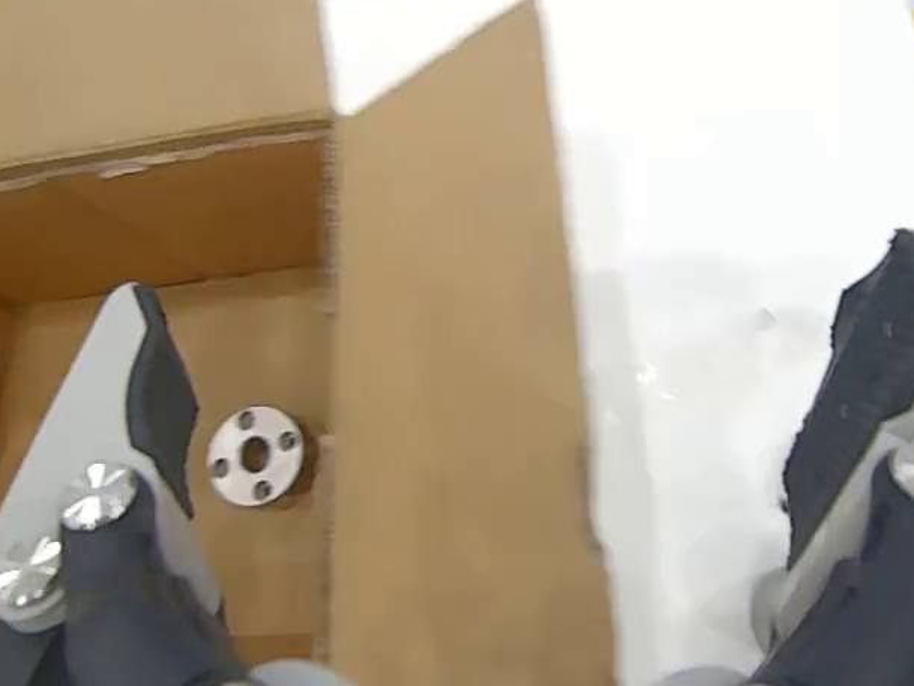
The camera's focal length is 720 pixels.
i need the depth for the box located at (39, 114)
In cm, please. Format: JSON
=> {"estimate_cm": 33.3}
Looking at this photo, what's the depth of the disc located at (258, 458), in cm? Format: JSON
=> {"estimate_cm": 41.6}
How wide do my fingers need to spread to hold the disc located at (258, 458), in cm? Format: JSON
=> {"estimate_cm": 5.8}
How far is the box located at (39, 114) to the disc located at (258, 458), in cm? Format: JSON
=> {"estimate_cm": 21.6}
